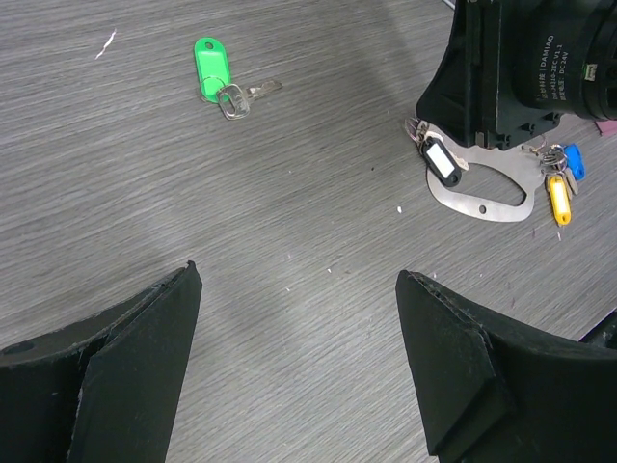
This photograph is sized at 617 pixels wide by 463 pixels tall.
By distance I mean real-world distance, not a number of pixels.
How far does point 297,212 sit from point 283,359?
0.337 ft

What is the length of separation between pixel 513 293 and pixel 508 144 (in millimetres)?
168

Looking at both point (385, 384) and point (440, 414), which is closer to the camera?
point (440, 414)

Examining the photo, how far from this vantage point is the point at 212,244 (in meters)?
0.251

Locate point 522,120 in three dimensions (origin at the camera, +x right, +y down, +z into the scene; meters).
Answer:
(0.123, -0.066, 0.218)

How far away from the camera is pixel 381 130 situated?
31.3 centimetres

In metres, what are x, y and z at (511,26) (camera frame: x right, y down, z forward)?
(0.101, -0.104, 0.187)

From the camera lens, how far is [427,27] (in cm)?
34.8

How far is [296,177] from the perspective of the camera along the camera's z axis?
0.918 ft

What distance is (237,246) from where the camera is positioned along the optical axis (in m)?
0.257

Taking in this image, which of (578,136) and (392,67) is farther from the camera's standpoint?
(578,136)

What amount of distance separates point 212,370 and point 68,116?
0.182 m

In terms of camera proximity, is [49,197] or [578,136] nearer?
[49,197]

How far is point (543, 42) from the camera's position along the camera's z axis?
0.181m

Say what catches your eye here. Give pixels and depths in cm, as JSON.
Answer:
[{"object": "blue key", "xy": [574, 159], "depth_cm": 38.1}, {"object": "yellow key", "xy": [559, 198], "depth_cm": 36.8}, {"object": "black-headed key", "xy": [442, 159], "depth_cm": 32.3}]

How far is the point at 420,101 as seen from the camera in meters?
0.292

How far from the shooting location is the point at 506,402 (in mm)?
72

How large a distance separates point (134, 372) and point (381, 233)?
0.762ft
